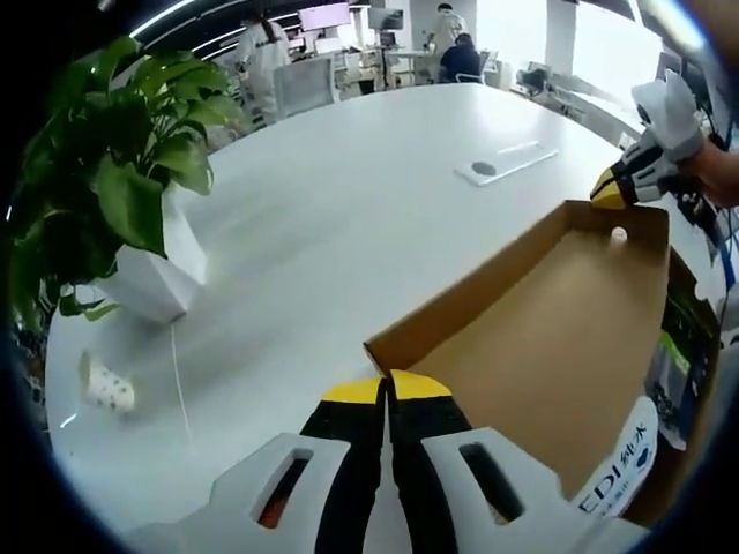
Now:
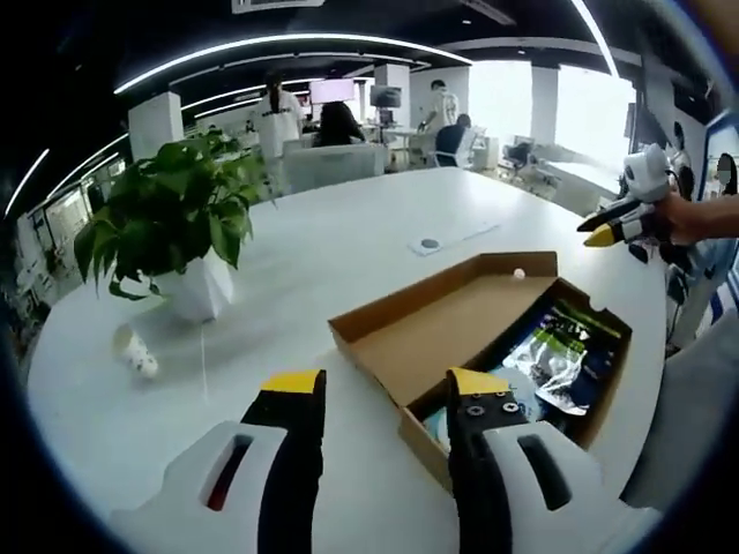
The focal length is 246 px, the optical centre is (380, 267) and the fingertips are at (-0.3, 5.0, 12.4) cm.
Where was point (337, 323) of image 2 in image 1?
[376, 347]
